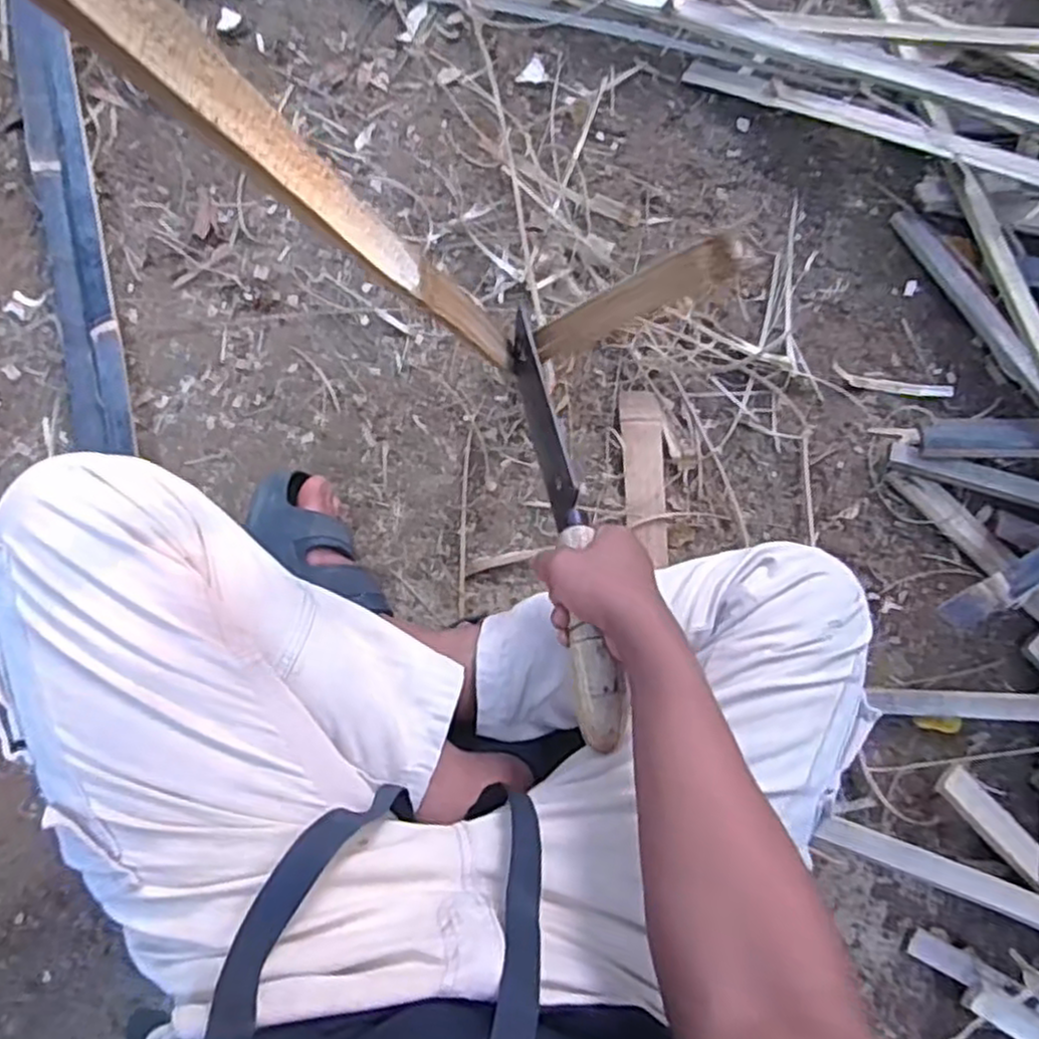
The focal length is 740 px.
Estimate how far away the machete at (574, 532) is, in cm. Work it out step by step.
Edges: (521, 305), (605, 754)
Actual size ~ 36.2 cm
Apparent size = sqrt((605 - 521)**2 + (754 - 305)**2) = 457 px
Distance = focal length * actual size / apparent size = 740 * 36.2 / 457 = 58.6 cm
